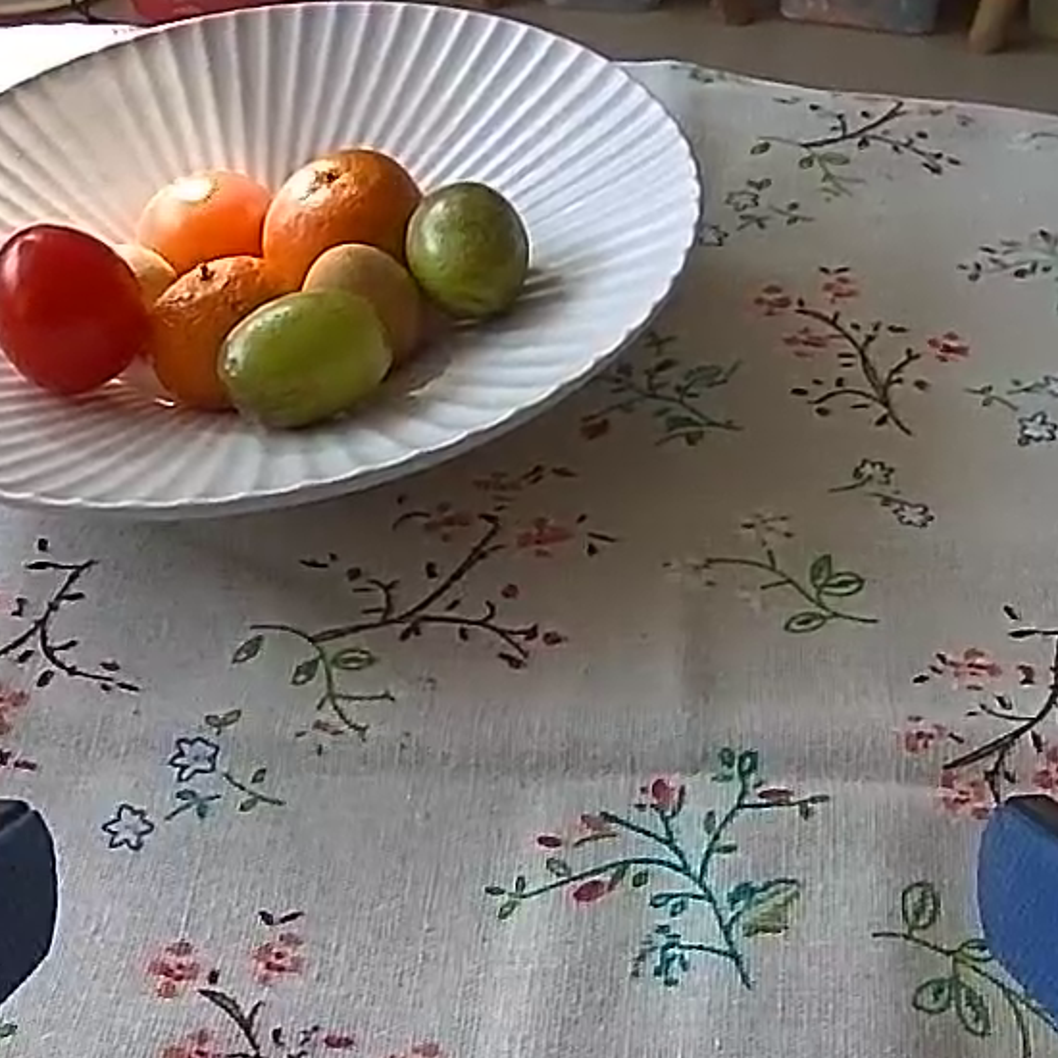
Would you mind estimating how wide the green fruit at (x=468, y=241) is, in cm? Tell me briefly.
Approximately 2.6 cm.
open gripper how much for the shiny red tomato, in cm? Answer in a sentence.
I'd say 3.3 cm.
Depth to the white ribbed plate, please. Answer in cm. Tell me briefly.
37.7 cm from the camera.
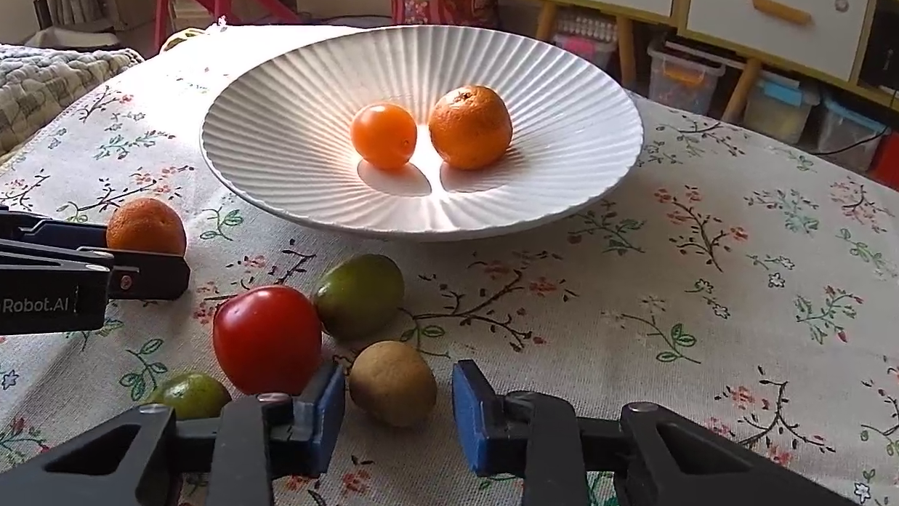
Would you mind estimating how wide the tangerine at (x=472, y=131) is, in cm? Tell me briefly.
Approximately 3.9 cm.
Depth to the white ribbed plate, please. Answer in cm. Tell me briefly.
25.5 cm from the camera.
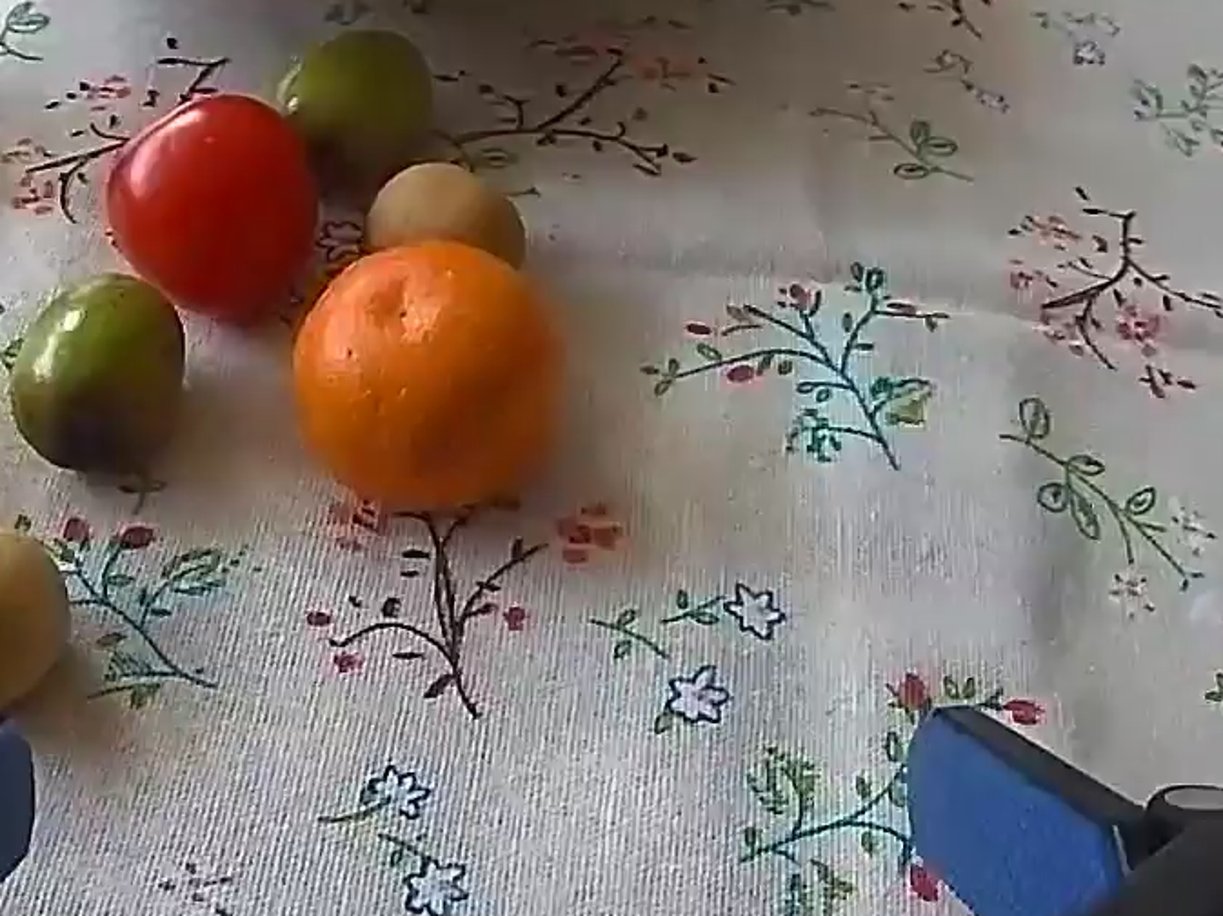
Depth to the green fruit at (x=100, y=362), please. Answer in cm. Tell me briefly.
20.0 cm from the camera.
